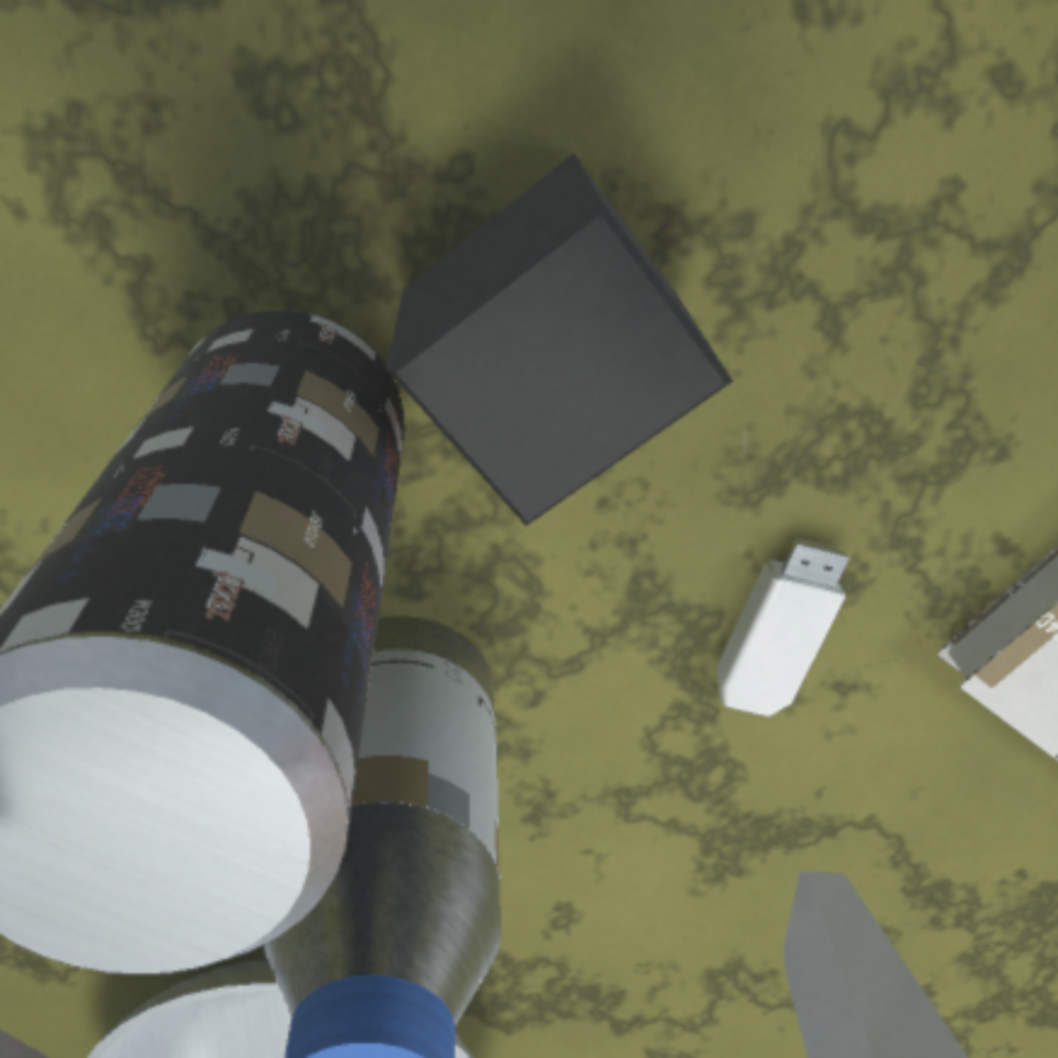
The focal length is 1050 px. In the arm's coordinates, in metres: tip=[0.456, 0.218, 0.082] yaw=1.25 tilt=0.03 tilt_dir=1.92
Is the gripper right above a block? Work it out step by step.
Block: at (550, 345)
Going straight down, the gripper lands at: (430, 395)
Error right in the image ≈ 0.023 m
Error up in the image ≈ 0.031 m
Image right, in the arm's axes = (cos(yaw), sin(yaw)) = (cos(1.25), sin(1.25)) = (0.315, 0.949)
Image up, in the arm's axes = (-sin(yaw), cos(yaw)) = (-0.949, 0.315)
Move = error right × image right + error up × image up = 0.023 × (0.315, 0.949) + 0.031 × (-0.949, 0.315) = (-0.022, 0.032) m
New position = tip + move = (0.456, 0.218) + (-0.022, 0.032) = (0.434, 0.250) m
Length of the move = √((-0.022)² + 0.032²) = 0.039 m
Lined up (within 0.02 m)? 0.039 ≥ 0.02, so no
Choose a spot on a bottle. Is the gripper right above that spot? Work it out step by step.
Bottle: at (405, 863)
Going straight down, the gripper lands at: (430, 395)
Error right in the image ≈ -0.002 m
Error up in the image ≈ -0.063 m
Image right, in the arm's axes = (cos(yaw), sin(yaw)) = (cos(1.25), sin(1.25)) = (0.315, 0.949)
Image up, in the arm's axes = (-sin(yaw), cos(yaw)) = (-0.949, 0.315)
Move = error right × image right + error up × image up = -0.002 × (0.315, 0.949) + (-0.063) × (-0.949, 0.315) = (0.059, -0.022) m
New position = tip + move = (0.456, 0.218) + (0.059, -0.022) = (0.515, 0.196) m
Length of the move = √(0.059² + (-0.022)²) = 0.063 m
Lined up (within 0.02 m)? 0.063 ≥ 0.02, so no
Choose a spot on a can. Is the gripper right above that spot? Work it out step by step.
Can: at (180, 669)
Going straight down, the gripper lands at: (430, 395)
Error right in the image ≈ -0.023 m
Error up in the image ≈ 0.018 m (as if seen from straight overhead; perspective puts the point's pixel below the landing spot)
Image right, in the arm's axes = (cos(yaw), sin(yaw)) = (cos(1.25), sin(1.25)) = (0.315, 0.949)
Image up, in the arm's axes = (-sin(yaw), cos(yaw)) = (-0.949, 0.315)
Move = error right × image right + error up × image up = -0.023 × (0.315, 0.949) + 0.018 × (-0.949, 0.315) = (-0.024, -0.016) m
New position = tip + move = (0.456, 0.218) + (-0.024, -0.016) = (0.432, 0.202) m
Length of the move = √((-0.024)² + (-0.016)²) = 0.029 m
Lined up (within 0.02 m)? 0.029 ≥ 0.02, so no
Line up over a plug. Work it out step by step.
Plug: at (780, 628)
Going straight down, the gripper lands at: (430, 395)
Error right in the image ≈ 0.088 m
Error up in the image ≈ -0.057 m
Image right, in the arm's axes = (cos(yaw), sin(yaw)) = (cos(1.25), sin(1.25)) = (0.315, 0.949)
Image up, in the arm's axes = (-sin(yaw), cos(yaw)) = (-0.949, 0.315)
Move = error right × image right + error up × image up = 0.088 × (0.315, 0.949) + (-0.057) × (-0.949, 0.315) = (0.082, 0.066) m
New position = tip + move = (0.456, 0.218) + (0.082, 0.066) = (0.538, 0.284) m
Length of the move = √(0.082² + 0.066²) = 0.105 m
Lined up before moving (within 0.02 m)? 0.105 ≥ 0.02, so no
